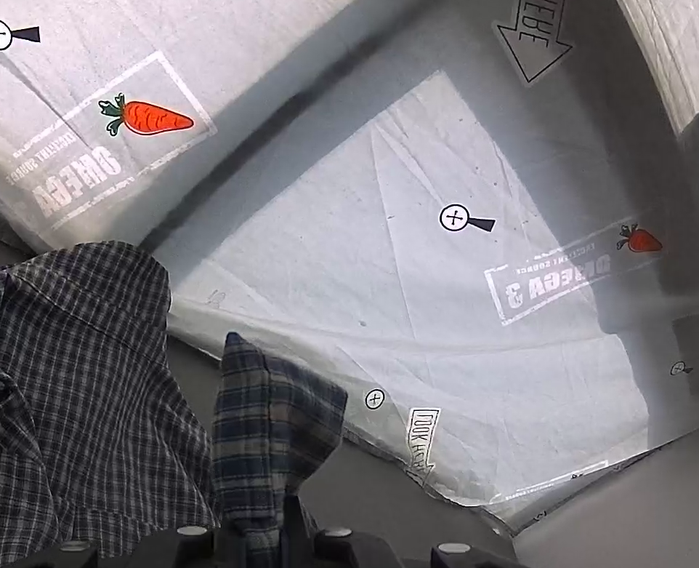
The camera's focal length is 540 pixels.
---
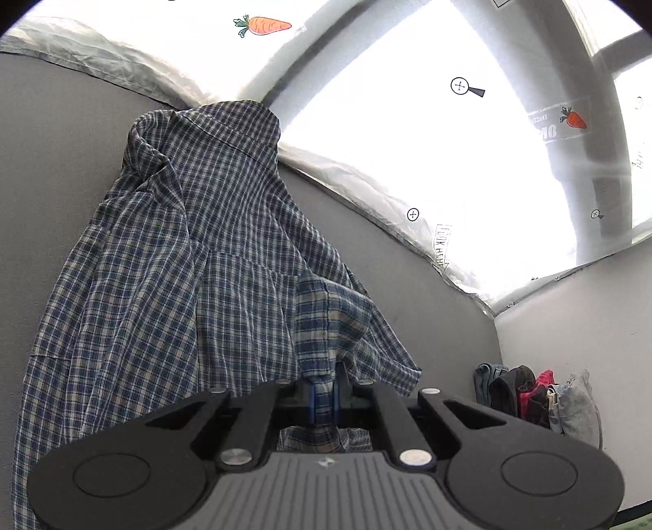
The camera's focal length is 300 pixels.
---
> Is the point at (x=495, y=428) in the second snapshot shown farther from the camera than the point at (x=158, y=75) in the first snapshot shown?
no
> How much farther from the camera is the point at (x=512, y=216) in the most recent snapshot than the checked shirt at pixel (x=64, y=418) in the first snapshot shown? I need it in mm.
207 mm
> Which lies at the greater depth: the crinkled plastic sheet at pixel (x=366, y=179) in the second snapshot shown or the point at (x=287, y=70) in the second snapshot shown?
the crinkled plastic sheet at pixel (x=366, y=179) in the second snapshot shown
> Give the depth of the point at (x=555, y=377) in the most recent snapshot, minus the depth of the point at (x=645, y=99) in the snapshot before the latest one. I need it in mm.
231 mm
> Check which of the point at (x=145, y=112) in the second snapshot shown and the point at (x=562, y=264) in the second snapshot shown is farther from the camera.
the point at (x=562, y=264) in the second snapshot shown
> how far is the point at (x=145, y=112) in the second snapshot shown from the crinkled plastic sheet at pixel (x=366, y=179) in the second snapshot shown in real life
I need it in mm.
373 mm
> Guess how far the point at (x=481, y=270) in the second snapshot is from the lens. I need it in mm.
705 mm
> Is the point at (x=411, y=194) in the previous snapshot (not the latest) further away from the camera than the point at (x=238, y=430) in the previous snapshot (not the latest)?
yes
